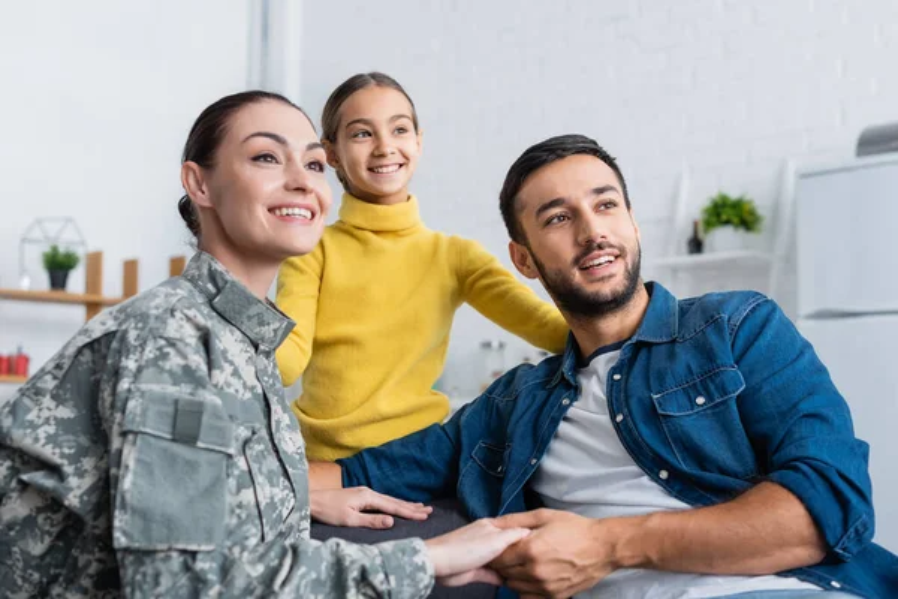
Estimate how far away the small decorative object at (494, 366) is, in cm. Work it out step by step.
Endpoints: (481, 341), (482, 391)
True size ≈ 23.1 cm
Size in pixels = √((482 − 481)² + (391 − 341)²) = 50 px
Focal length ≈ 940 px
Distance = focal length × true size ÷ size in pixels = 940 × 23.1 ÷ 50 = 434.3 cm
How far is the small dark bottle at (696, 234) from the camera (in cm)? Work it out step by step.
Endpoints: (693, 220), (695, 254)
True size ≈ 13.4 cm
Size in pixels = √((695 − 693)² + (254 − 220)²) = 34 px
Distance = focal length × true size ÷ size in pixels = 940 × 13.4 ÷ 34 = 370.5 cm
